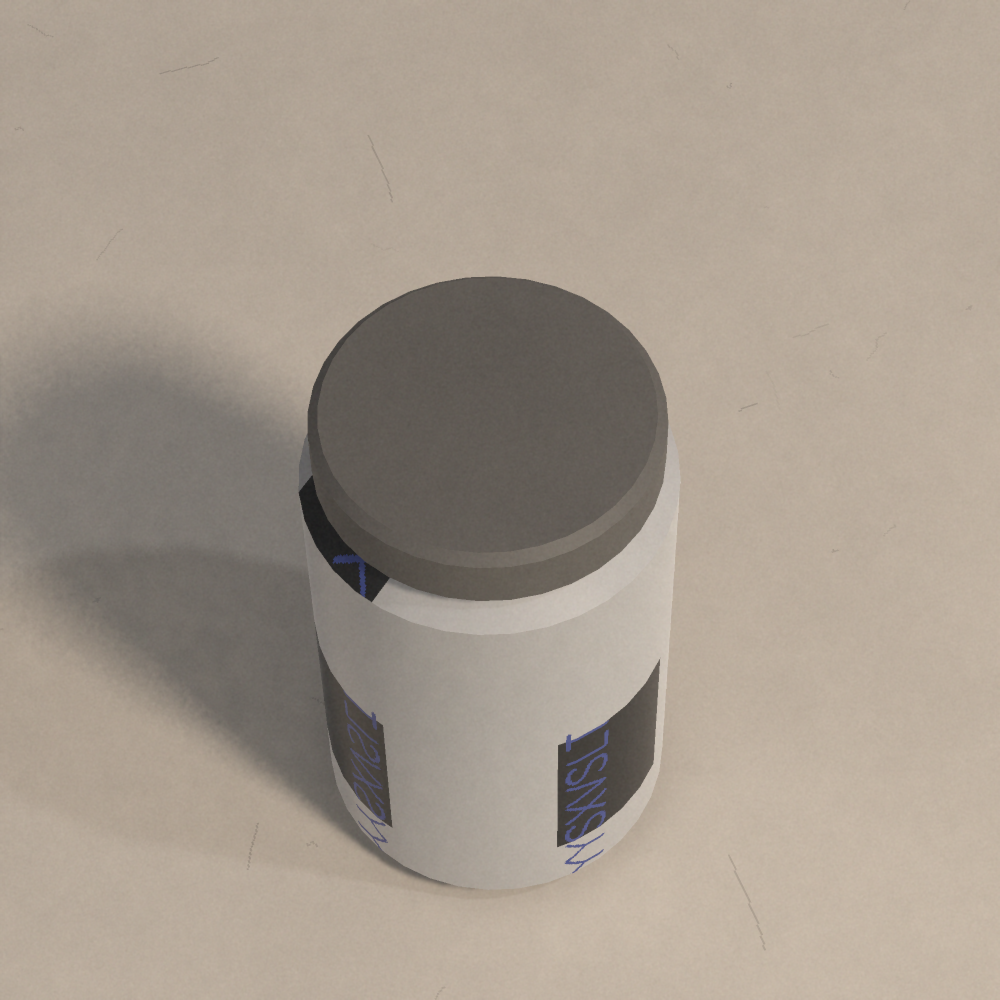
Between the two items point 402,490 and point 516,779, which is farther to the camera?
point 516,779

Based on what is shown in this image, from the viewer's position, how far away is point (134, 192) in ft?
2.419

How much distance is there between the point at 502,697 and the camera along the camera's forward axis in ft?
1.808

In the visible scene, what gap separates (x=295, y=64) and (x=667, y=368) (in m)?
0.139

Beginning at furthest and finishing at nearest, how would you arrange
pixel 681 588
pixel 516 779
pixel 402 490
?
pixel 681 588 > pixel 516 779 > pixel 402 490

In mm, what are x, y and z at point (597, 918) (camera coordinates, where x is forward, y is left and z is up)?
(620, -21, -90)

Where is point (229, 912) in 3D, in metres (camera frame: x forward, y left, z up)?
(0.621, 0.058, -0.089)

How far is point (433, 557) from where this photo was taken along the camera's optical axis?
1.705ft

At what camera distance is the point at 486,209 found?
0.733m

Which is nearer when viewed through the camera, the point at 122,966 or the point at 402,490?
the point at 402,490

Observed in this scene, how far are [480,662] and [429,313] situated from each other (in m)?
0.067

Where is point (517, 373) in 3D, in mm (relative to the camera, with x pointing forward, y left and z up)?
(541, -3, 24)

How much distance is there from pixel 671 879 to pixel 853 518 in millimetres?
105

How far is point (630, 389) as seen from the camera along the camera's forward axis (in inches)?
21.21

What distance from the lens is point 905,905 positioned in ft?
2.035

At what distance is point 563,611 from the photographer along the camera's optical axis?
53.3cm

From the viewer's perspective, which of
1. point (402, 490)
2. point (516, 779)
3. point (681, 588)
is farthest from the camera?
point (681, 588)

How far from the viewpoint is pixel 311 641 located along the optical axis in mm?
660

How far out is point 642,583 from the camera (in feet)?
1.785

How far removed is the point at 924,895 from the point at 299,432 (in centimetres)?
18.7

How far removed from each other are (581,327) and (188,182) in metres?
0.220

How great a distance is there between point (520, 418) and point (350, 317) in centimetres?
18.5
